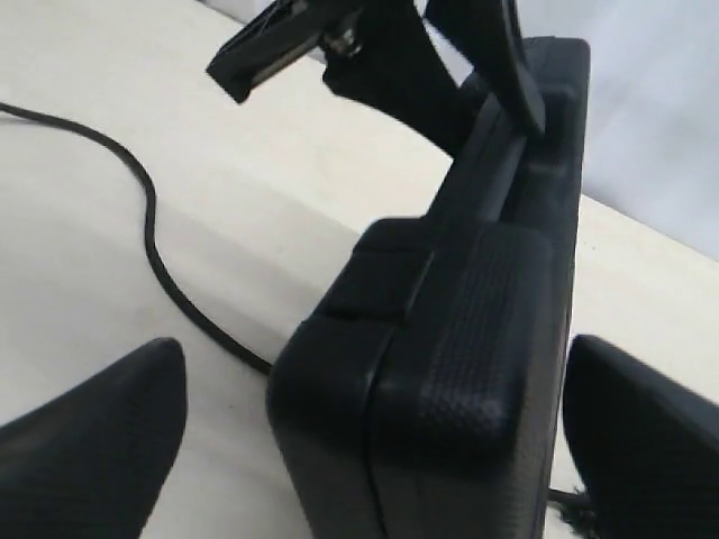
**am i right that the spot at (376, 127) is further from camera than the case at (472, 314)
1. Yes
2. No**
1.

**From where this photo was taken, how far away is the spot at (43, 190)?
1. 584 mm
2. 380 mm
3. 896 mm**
2.

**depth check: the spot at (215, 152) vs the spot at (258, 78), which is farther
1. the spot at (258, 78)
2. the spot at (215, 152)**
2.

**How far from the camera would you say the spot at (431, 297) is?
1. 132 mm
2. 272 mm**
1.

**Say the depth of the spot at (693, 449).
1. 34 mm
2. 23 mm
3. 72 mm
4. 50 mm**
3.

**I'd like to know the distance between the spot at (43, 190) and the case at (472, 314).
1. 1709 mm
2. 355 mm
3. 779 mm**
2.

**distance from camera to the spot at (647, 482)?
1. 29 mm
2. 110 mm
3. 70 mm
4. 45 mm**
3.

